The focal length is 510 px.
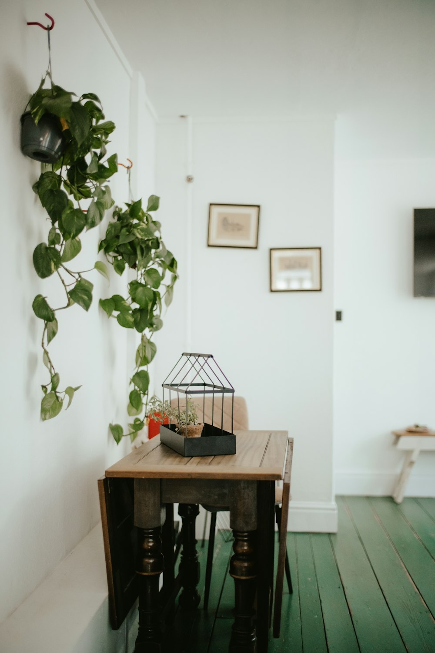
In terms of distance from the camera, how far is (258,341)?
11.6 feet

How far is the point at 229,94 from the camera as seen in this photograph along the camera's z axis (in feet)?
10.5

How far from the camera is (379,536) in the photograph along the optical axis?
3271mm

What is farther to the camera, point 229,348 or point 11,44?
point 229,348

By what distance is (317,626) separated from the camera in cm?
223

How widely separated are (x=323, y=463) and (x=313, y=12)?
263 cm

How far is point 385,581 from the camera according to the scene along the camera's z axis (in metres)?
2.65

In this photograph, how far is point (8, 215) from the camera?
1.60 meters

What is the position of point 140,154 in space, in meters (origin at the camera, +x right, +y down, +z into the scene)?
(-0.47, -1.05, 3.12)

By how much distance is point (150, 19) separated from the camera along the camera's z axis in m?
2.47

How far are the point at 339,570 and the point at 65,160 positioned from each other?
2465 mm

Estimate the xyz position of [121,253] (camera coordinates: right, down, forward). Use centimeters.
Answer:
(-46, -35, 244)

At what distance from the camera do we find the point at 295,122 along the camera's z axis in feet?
11.6

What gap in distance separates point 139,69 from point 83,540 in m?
2.51

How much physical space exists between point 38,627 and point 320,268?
264cm

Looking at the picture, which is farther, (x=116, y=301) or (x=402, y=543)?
(x=402, y=543)

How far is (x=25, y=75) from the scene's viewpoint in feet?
5.56

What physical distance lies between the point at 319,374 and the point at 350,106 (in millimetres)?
1780

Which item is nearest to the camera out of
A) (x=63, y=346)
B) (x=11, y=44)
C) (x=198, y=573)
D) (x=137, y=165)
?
(x=11, y=44)

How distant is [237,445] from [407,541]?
1782 millimetres

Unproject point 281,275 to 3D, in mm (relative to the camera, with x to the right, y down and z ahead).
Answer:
(440, -350, 3504)

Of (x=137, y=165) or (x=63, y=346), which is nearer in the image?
(x=63, y=346)

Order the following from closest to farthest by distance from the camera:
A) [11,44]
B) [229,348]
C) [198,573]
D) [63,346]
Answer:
[11,44], [63,346], [198,573], [229,348]
